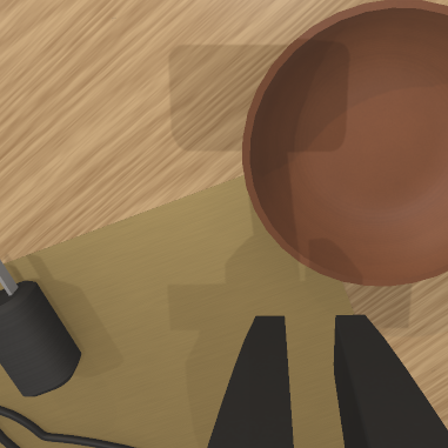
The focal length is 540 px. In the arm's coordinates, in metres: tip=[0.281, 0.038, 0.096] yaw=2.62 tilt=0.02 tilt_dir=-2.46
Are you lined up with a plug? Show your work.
Plug: pixel (24, 333)
Spot straight below the gripper: (290, 201)
Offset right in the image ~ -0.116 m
Offset up in the image ~ -0.054 m
Image right, in the arm's axes = (cos(yaw), sin(yaw)) = (cos(2.62), sin(2.62)) = (-0.867, 0.498)
Image up, in the arm's axes = (-sin(yaw), cos(yaw)) = (-0.498, -0.867)
Move = offset right * image right + offset up * image up = -0.116 * (-0.867, 0.498) + (-0.054) * (-0.498, -0.867) = (0.127, -0.011) m
New position = tip + move = (0.281, 0.038) + (0.127, -0.011) = (0.408, 0.027) m
Distance to move = sqrt(0.127**2 + (-0.011)**2) = 0.127 m
Lined up (within 0.02 m)? 0.127 >= 0.02, so no
